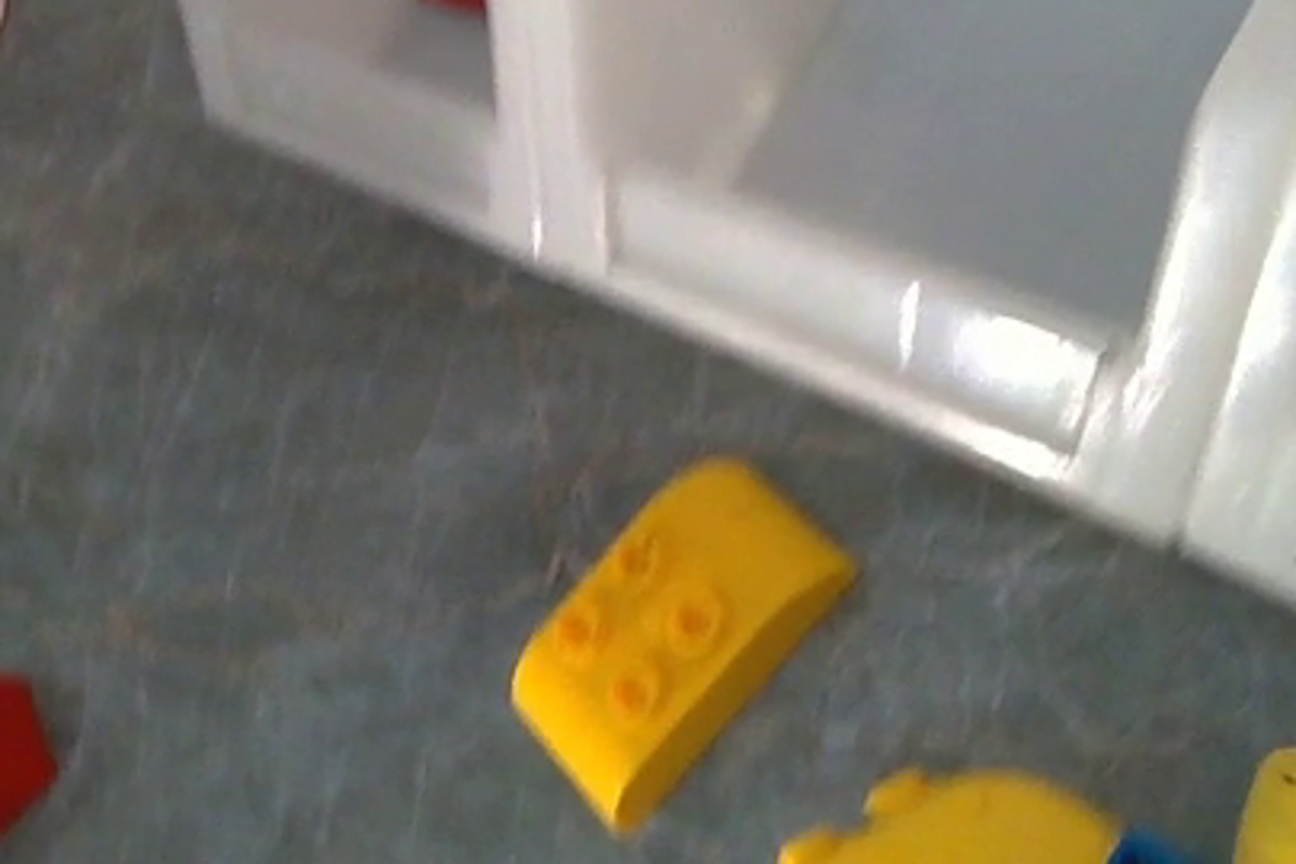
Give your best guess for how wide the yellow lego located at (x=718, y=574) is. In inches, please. My estimate is 1.4 in.
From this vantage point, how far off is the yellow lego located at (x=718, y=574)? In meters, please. Its depth is about 0.216 m.
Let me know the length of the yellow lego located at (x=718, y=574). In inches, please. Somewhere around 2.4 in.
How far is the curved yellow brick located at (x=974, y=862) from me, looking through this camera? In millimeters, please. Somewhere near 169 mm.
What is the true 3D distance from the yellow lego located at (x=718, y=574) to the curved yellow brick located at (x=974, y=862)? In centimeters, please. About 6.4 cm.
